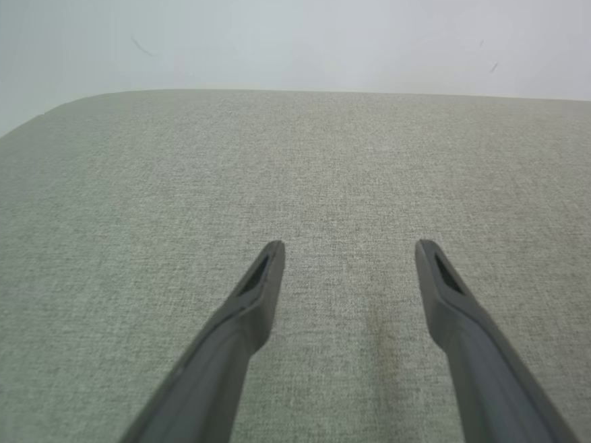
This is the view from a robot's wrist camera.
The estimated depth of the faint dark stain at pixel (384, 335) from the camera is 5.4 inches.
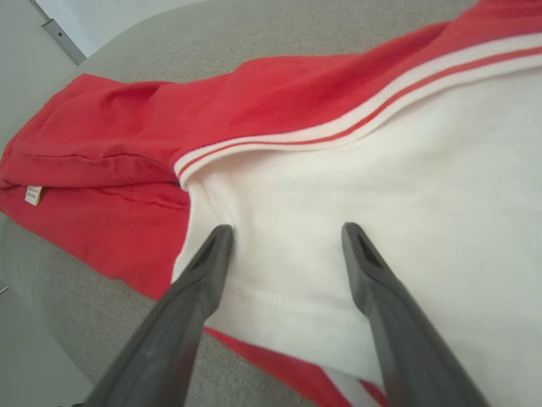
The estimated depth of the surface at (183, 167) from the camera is 5.9 inches.
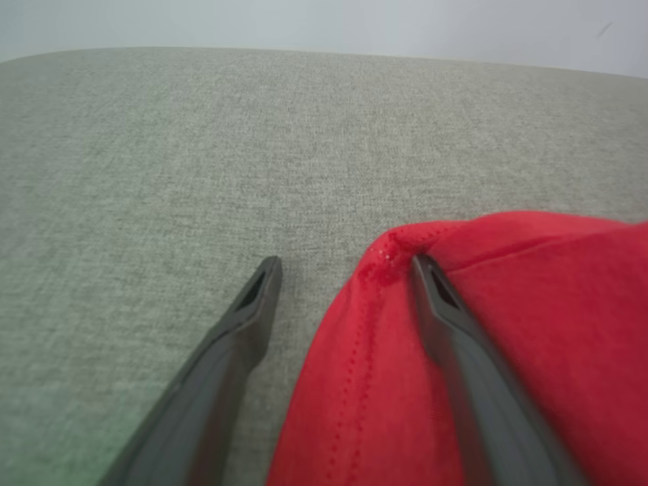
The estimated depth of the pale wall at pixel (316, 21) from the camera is 14.3 inches.
